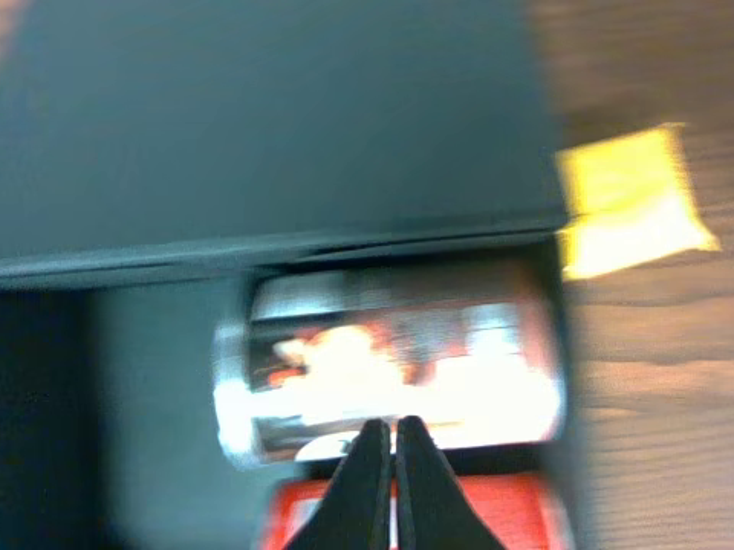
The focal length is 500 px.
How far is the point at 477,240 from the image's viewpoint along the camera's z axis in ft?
0.48

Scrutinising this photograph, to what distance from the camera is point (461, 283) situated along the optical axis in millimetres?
158

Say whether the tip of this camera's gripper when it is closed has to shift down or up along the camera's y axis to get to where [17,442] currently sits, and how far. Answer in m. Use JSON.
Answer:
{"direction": "down", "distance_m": 0.026}

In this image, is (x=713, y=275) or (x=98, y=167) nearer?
(x=98, y=167)

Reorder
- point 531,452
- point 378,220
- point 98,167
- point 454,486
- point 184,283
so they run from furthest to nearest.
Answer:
point 184,283, point 531,452, point 98,167, point 378,220, point 454,486

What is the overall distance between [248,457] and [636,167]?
177mm

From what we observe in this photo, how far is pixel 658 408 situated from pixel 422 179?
155 mm

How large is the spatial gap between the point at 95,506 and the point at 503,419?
18.4cm

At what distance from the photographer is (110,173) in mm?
164

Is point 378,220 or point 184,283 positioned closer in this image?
point 378,220

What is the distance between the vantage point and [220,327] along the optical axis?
22.4 cm

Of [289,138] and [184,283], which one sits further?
[184,283]

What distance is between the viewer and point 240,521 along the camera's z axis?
0.729 ft

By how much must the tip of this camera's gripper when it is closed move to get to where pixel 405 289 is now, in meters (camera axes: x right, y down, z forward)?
(0.009, -0.030, 0.063)

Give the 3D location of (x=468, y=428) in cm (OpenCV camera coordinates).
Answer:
(3.2, 4.9, 15.6)

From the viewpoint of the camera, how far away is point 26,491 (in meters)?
0.19

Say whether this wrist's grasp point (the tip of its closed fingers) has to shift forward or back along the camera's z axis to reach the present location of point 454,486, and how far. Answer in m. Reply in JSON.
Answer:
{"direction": "back", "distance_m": 0.028}

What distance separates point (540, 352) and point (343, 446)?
70mm

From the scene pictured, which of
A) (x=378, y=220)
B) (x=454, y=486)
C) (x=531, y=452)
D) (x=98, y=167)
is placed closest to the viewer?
(x=454, y=486)

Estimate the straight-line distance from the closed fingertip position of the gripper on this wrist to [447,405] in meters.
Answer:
0.06

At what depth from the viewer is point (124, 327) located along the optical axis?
0.745ft

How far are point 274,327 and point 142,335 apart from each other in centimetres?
9.9

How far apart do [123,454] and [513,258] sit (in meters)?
0.19

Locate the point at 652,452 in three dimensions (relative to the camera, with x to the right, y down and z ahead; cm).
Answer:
(12.5, 7.8, 21.2)

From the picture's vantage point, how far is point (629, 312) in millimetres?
213

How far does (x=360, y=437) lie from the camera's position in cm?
8.3

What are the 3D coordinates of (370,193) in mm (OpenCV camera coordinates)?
(1, -24, 149)
